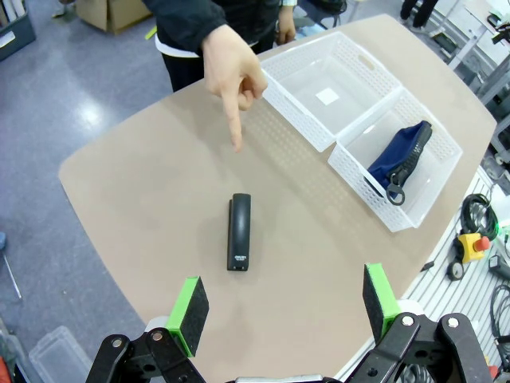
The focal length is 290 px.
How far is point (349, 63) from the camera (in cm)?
66.5
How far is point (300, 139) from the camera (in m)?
0.566
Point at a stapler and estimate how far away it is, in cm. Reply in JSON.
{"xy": [240, 231], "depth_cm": 42.2}
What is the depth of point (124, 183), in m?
0.469
